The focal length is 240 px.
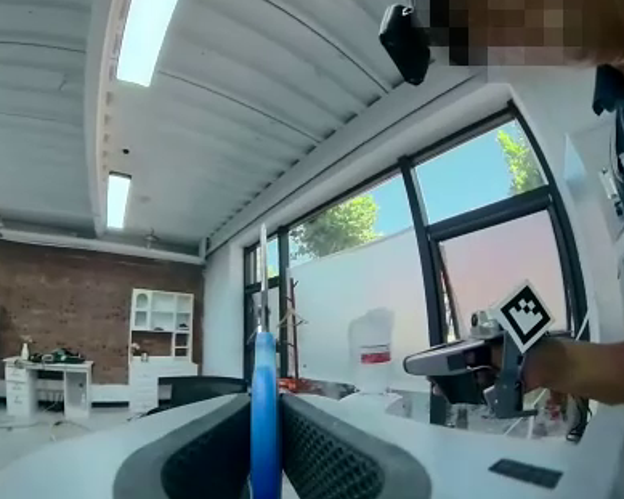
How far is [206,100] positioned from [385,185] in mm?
1937

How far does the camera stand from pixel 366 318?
5.524ft

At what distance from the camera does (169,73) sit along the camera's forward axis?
4.942 ft

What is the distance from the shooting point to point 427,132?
2013 mm

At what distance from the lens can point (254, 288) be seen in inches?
161.37

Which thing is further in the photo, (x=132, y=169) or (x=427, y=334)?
(x=132, y=169)

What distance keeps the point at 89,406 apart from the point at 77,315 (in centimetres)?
167.7

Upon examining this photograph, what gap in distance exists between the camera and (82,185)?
7.919ft

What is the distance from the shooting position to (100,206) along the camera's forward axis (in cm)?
260.9

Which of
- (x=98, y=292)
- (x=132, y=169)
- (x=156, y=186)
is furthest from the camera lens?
(x=98, y=292)

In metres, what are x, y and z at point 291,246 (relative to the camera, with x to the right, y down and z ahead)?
(-0.304, -0.051, 3.578)

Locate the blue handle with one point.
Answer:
(265, 422)

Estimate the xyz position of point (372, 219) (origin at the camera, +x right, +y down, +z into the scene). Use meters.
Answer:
(0.660, -0.333, 2.650)

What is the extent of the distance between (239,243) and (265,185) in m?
1.425

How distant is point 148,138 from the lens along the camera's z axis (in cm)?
207.1

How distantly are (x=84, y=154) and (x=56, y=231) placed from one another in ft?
8.418

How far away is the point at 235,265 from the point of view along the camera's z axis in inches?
165.05

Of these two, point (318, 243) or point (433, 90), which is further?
point (318, 243)
